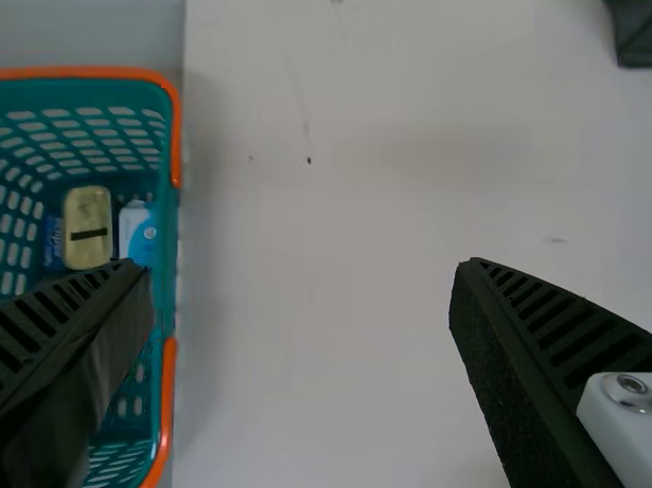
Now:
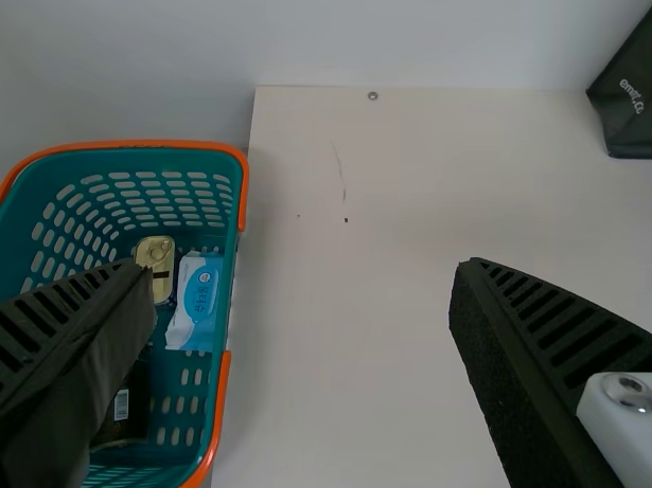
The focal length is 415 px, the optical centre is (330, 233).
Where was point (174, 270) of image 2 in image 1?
[113, 226]
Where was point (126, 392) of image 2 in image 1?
hidden
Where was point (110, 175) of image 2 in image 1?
[9, 115]
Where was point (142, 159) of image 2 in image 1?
[45, 93]
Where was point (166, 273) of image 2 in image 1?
[104, 231]
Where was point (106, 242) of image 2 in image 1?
[27, 197]
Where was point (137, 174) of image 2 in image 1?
[44, 112]
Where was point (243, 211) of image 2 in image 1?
[176, 160]
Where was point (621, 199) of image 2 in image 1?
[628, 119]
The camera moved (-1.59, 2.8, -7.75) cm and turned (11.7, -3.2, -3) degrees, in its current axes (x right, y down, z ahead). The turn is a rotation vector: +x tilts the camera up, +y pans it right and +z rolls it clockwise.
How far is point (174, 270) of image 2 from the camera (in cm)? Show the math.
In image 1: (113, 226)
Lens distortion: small
Without the rotation = (113, 226) rotated by (-11.7, 3.2, 3) degrees = (137, 300)
Disparity in x = 137 - 174 = -37 px
Pixels from centre = 137 - 330 = -193 px
Depth = (focal length * move right - pixels from centre * move ahead) / disparity = (415 * (-1.59) - (-193) * (-7.75)) / (-37) = (-659.85 - 1495.75) / (-37) = -2155.6 / (-37) = 58.3 cm
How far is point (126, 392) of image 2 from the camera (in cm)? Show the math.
In image 1: hidden, so can't triangulate
Depth by eye ~ 47.7 cm
